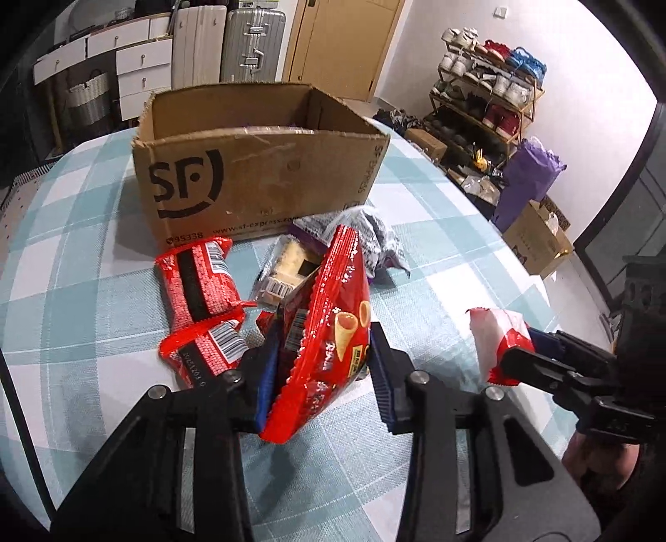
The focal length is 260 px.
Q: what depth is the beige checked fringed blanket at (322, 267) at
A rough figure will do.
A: Beige checked fringed blanket not found
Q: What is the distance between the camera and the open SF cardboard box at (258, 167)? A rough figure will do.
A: Approximately 17 cm
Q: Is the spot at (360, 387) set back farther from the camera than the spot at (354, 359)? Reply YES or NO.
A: YES
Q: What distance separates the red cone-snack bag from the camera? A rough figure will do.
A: Approximately 9 cm
